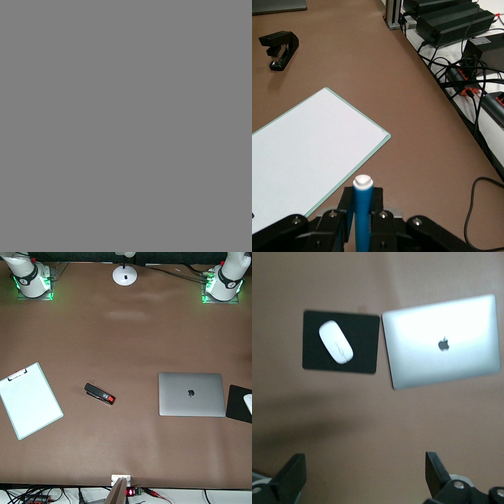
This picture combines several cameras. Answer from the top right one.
(1) Q: distance between the blue marker at (363, 218) and the surface at (364, 232), in meters? Answer in JSON.
Solution: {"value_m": 0.013}
(2) Which one is closer to the lens, the blue marker at (363, 218) or the surface at (434, 117), in this image? Answer in JSON.
Solution: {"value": "blue marker at (363, 218)"}
(3) please estimate depth for the surface at (484, 33)
Use meters. Answer in JSON.
Solution: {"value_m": 0.718}
(4) Note to self: check how much farther the surface at (388, 67) is from the camera than the surface at (364, 232). Use meters. Answer in JSON.
Solution: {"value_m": 0.422}
(5) What's the range from the camera to the surface at (494, 69), in meters? Answer in JSON.
Solution: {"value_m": 0.456}
